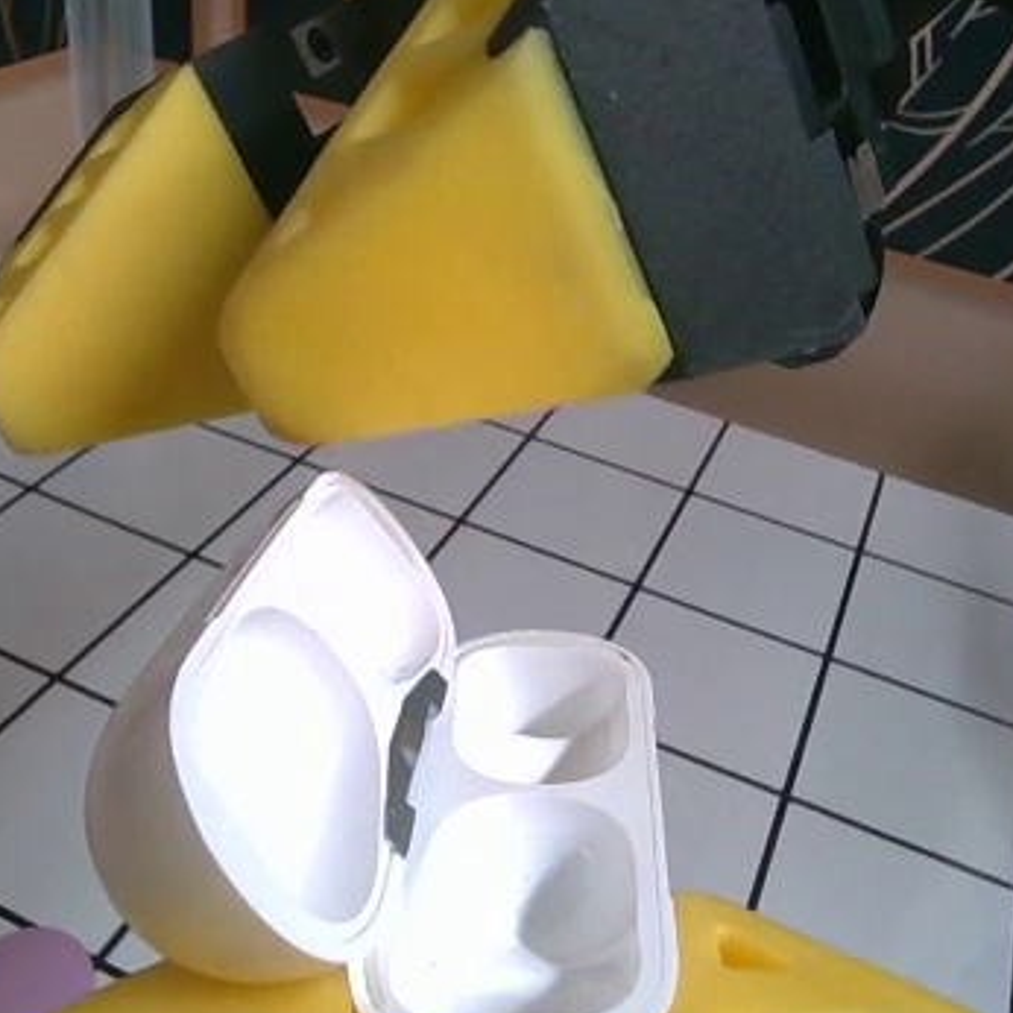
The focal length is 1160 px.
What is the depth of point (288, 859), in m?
0.073
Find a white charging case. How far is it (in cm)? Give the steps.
Pixel: (505, 944)
Endpoints: (159, 656), (675, 980)
Span in pixels = sqrt((675 - 159)^2 + (980 - 656)^2) = 609 px
True span ≈ 3.8 cm
Depth = focal length * true span / span in pixels = 1160 * 3.8 / 609 = 7.2 cm
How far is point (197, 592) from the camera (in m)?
0.550
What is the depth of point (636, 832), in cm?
8.4
